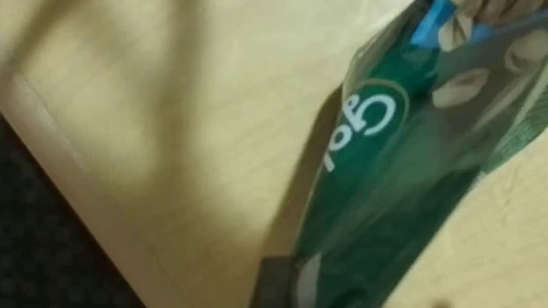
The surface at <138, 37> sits 0.342 m from the camera.
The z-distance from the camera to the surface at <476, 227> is 0.318 m.
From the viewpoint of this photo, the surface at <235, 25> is 0.335 m away.
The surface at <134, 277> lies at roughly 0.356 m from the camera.
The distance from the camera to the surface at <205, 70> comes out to 0.339 m.
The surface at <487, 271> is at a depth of 0.319 m.
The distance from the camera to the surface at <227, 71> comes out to 0.338 m.
